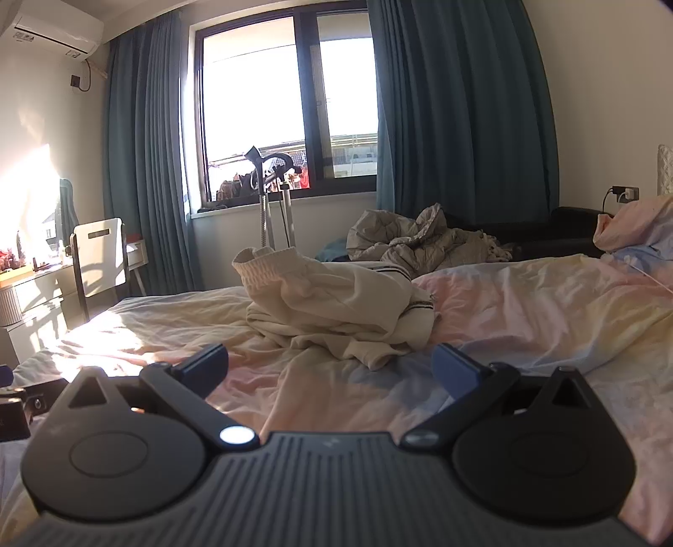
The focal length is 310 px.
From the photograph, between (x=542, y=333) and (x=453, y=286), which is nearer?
(x=542, y=333)

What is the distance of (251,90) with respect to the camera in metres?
1.86

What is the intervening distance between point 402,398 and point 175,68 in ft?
7.41

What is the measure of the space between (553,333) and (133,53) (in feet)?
9.19

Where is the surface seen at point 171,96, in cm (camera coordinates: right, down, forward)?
(-104.0, -114.1, 163.5)

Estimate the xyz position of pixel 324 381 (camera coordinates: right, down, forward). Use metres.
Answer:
(-0.008, 0.157, 0.428)

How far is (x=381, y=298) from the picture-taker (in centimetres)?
51.4

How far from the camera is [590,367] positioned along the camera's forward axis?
0.34 metres

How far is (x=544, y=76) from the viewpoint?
1424 millimetres

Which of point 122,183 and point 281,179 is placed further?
point 122,183

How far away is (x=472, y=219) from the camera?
1691 mm

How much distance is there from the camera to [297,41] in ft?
5.53

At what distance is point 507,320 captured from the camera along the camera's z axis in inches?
21.45

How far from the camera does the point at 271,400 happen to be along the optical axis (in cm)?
38.6

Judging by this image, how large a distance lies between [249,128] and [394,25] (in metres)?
1.18

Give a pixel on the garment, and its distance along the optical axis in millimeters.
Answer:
[340,306], 504 millimeters

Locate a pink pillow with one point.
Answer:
(635, 223)

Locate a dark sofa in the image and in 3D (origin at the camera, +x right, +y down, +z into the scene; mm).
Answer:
(563, 227), at (1418, -268, 1504)

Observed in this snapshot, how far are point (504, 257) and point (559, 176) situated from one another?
2.935 ft

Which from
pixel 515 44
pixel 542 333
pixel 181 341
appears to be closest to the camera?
pixel 542 333
